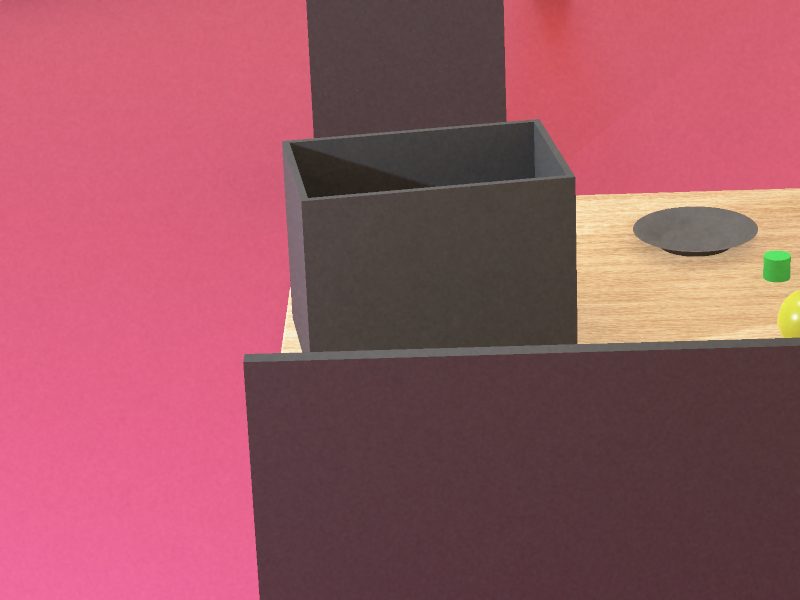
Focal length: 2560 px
In this picture, how far from the camera is the plate at (695,230)?
321 centimeters.
For the spot at pixel (269,327) and the cylinder at (776,266), whose distance to the camera is larger?
The spot at pixel (269,327).
The spot at pixel (568,282): less than 400 centimeters from camera? Yes or no?
Yes.
Estimate the camera's range to the spot at pixel (331,228).
276 centimeters.
If you measured from the camera, would the spot at pixel (645,422) or the spot at pixel (175,105) be closer?
The spot at pixel (645,422).
Give me the range from the camera to the spot at pixel (768,281).
306 centimeters.
Depth to the spot at pixel (196,399), please.
424 centimeters.
